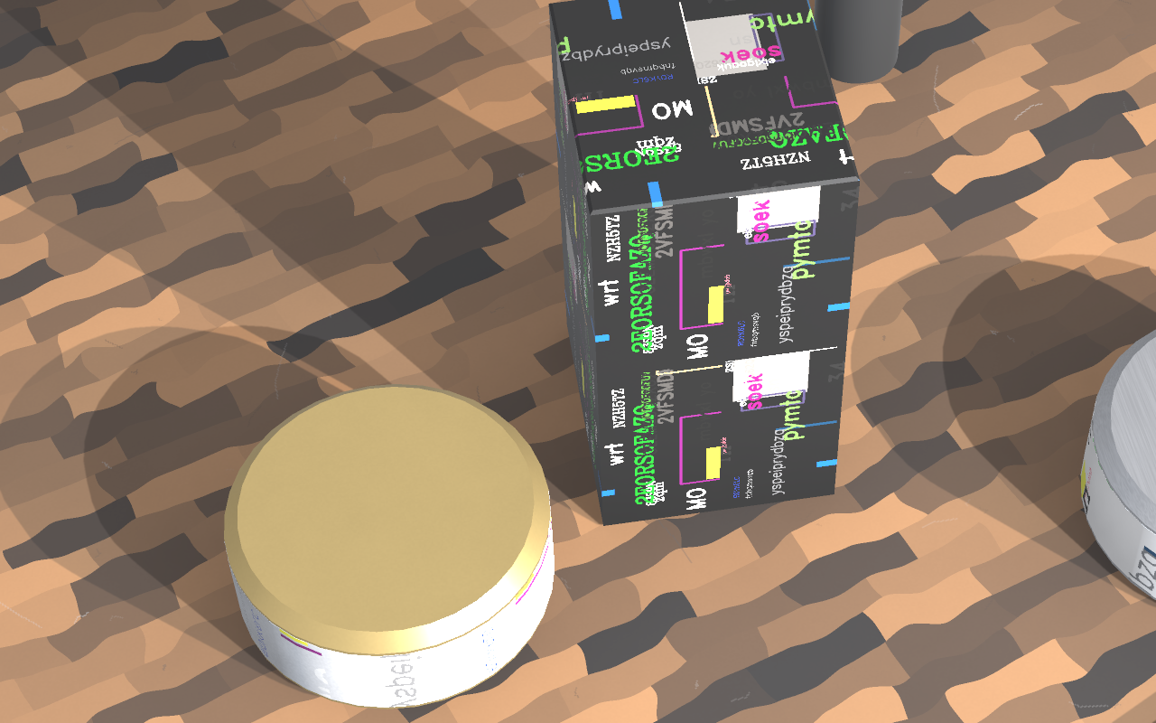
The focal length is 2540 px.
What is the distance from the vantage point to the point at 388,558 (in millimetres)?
647

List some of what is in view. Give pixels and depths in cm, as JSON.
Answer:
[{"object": "can", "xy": [391, 545], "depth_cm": 65.0}]

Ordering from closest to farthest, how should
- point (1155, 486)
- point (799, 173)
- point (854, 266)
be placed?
point (799, 173)
point (1155, 486)
point (854, 266)

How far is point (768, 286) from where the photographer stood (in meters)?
0.622

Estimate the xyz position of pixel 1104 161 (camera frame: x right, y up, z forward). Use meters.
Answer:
(0.159, 0.061, 0.770)

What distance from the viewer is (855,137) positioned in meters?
0.779

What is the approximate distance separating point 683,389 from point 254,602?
122 millimetres

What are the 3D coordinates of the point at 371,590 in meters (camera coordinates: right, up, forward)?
(-0.052, -0.058, 0.642)

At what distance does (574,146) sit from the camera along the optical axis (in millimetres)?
611

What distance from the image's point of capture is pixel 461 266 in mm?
753

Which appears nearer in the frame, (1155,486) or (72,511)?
(1155,486)

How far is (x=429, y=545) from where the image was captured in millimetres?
649

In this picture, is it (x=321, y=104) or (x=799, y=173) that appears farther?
(x=321, y=104)

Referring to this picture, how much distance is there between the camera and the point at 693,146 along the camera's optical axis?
1.979ft

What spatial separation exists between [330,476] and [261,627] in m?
0.043

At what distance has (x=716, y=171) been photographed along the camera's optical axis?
59.8 centimetres

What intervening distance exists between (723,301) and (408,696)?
131mm

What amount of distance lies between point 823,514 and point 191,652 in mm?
174
